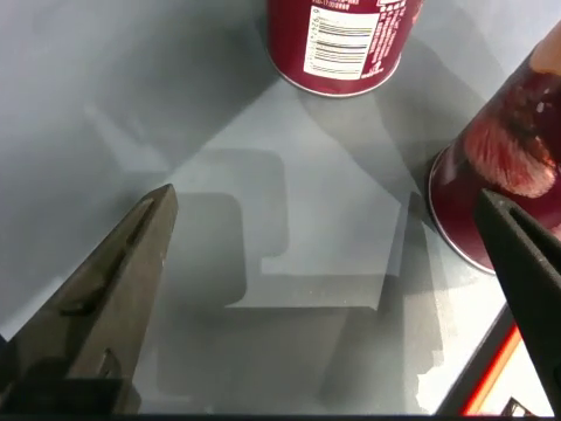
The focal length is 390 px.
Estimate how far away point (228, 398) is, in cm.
13.7
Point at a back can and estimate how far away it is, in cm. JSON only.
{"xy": [340, 42], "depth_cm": 14.8}
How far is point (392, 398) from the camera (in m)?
0.139
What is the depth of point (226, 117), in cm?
17.7
